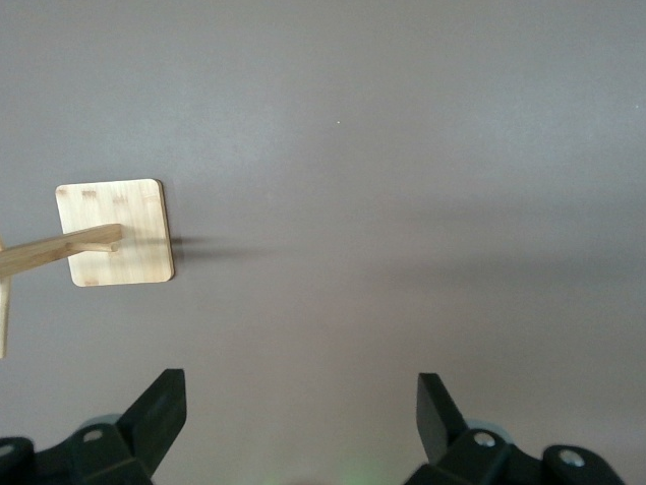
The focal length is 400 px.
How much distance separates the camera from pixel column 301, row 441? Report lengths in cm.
67.5 cm

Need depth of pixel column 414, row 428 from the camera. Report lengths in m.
0.665 m

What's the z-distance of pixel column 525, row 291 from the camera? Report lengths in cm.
61.8 cm

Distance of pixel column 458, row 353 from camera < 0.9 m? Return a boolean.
true

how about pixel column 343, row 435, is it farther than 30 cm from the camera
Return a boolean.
true

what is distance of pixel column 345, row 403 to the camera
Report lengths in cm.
66.0 cm

